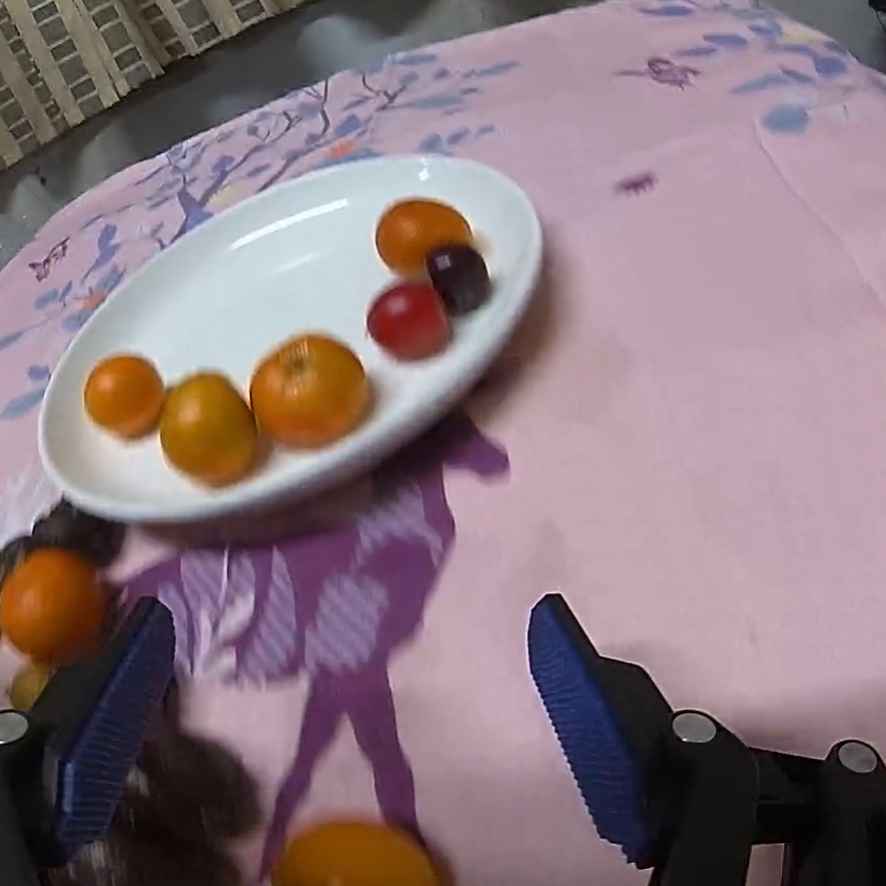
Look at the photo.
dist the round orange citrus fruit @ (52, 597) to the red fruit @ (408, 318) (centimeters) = 17.0
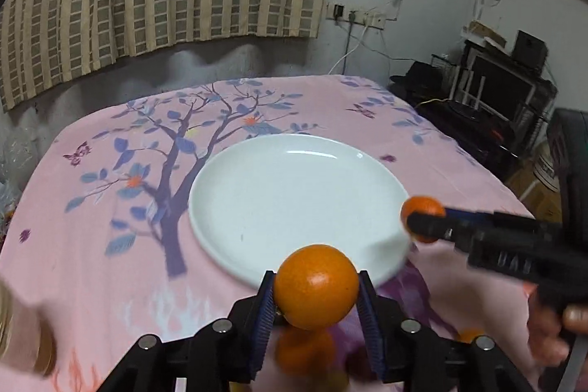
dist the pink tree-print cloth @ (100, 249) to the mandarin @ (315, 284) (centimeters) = 27.1
